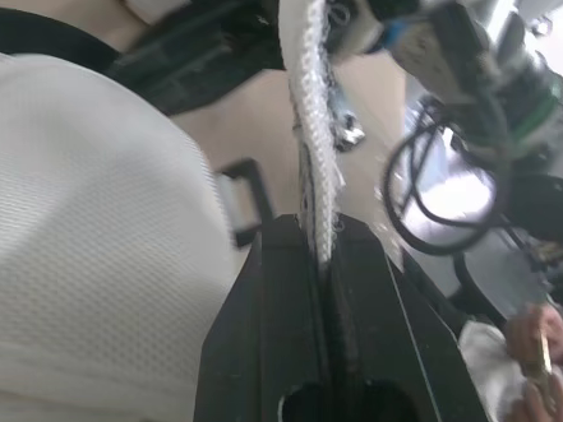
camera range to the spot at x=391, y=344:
0.06 m.
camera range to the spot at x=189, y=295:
0.09 m.
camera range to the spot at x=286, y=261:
0.07 m.
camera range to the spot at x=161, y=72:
0.16 m.
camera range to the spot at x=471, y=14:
0.15 m.
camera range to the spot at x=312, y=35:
0.07 m.
